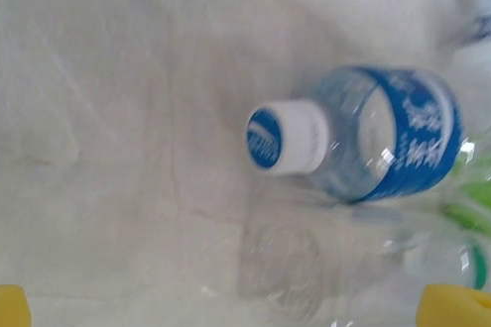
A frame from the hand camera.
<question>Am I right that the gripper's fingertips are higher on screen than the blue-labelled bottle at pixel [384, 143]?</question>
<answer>No.</answer>
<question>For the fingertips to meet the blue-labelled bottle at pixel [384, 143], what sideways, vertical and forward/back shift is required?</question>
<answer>Right by 6.5 centimetres; up by 1.0 centimetres; forward by 7.3 centimetres.</answer>
